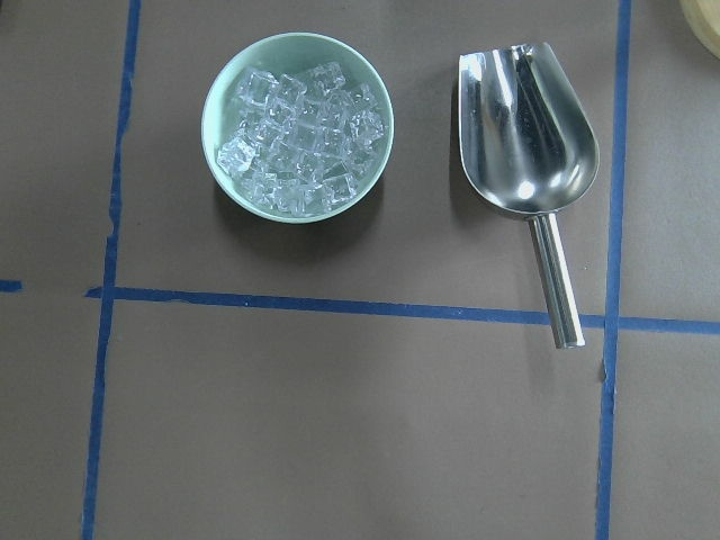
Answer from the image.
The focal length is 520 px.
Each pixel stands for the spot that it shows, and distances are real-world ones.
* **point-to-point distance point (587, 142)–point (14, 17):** 0.47 m
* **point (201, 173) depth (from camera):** 0.42 m
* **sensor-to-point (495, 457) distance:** 0.40 m
